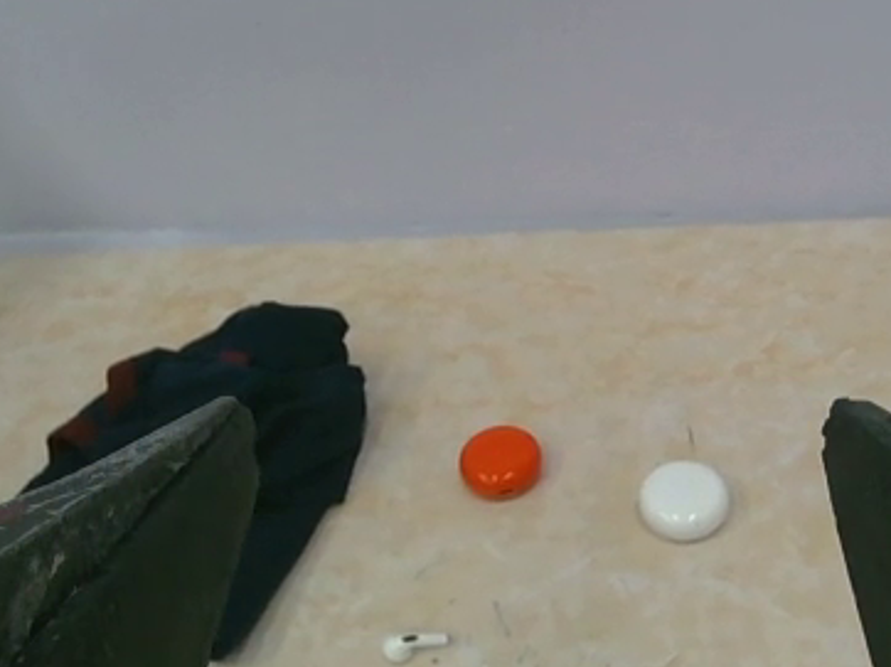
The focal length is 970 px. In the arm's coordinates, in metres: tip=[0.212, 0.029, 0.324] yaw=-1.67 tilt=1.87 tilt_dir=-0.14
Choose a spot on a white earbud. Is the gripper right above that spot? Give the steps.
White earbud: pixel (399, 648)
Where the gripper would land: below the picture
Error right in the picture ≈ -0.113 m
Error up in the picture ≈ 0.190 m
Picture right, in the arm's axes = (cos(yaw), sin(yaw)) = (cos(-1.67), sin(-1.67)) = (-0.099, -0.995)
Picture up, in the arm's axes = (-sin(yaw), cos(yaw)) = (0.995, -0.099)
Move = error right × picture right + error up × picture up = -0.113 × (-0.099, -0.995) + 0.190 × (0.995, -0.099) = (0.200, 0.094) m
Goal = tip + move = (0.212, 0.029) + (0.200, 0.094) = (0.412, 0.123) m
Distance to move = √(0.200² + 0.094²) = 0.221 m
Lined up (within 0.02 m)? 0.221 ≥ 0.02, so no
